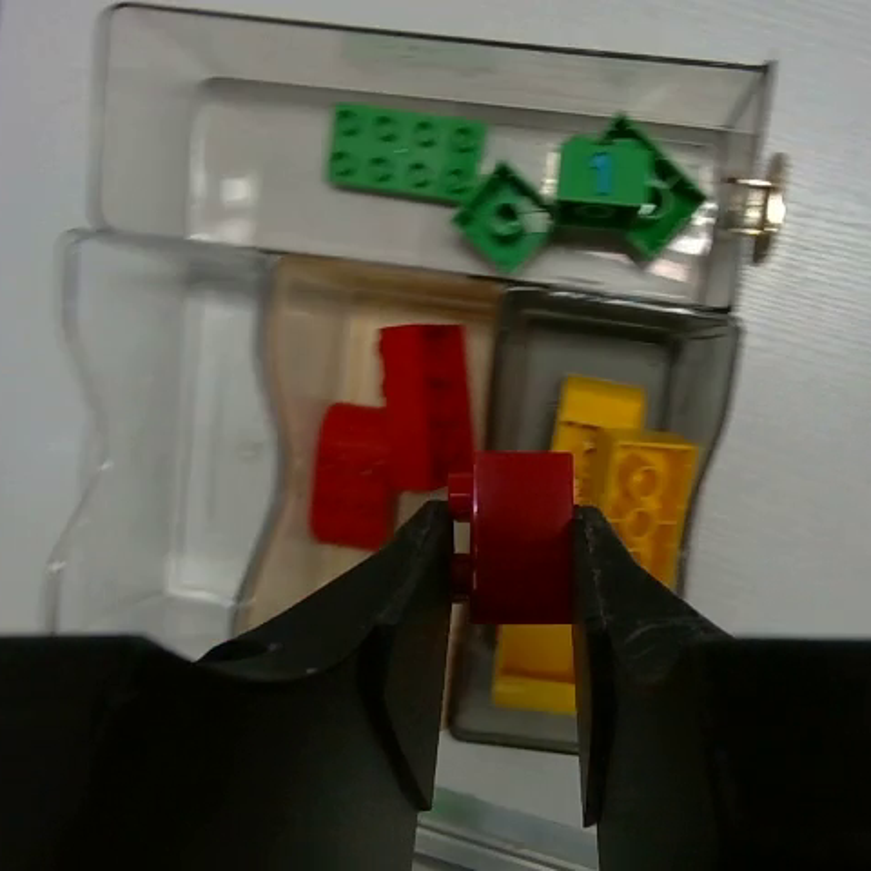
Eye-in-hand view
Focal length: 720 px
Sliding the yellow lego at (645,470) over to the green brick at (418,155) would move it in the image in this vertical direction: up.
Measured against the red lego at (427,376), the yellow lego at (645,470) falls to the right in the image.
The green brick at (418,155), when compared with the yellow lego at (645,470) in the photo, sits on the left.
